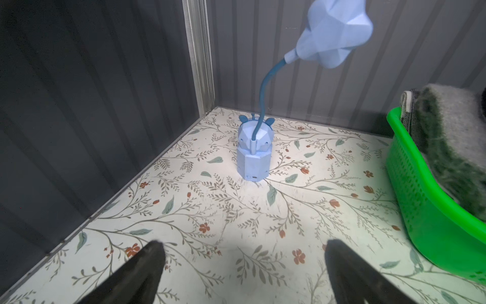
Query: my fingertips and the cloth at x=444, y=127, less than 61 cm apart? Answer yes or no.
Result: yes
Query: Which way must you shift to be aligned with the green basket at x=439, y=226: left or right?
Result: right
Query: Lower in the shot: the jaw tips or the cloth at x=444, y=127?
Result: the jaw tips
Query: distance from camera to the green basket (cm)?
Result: 17.7
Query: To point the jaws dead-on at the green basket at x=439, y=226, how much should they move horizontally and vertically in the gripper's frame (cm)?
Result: 20.5 right, 5.7 down
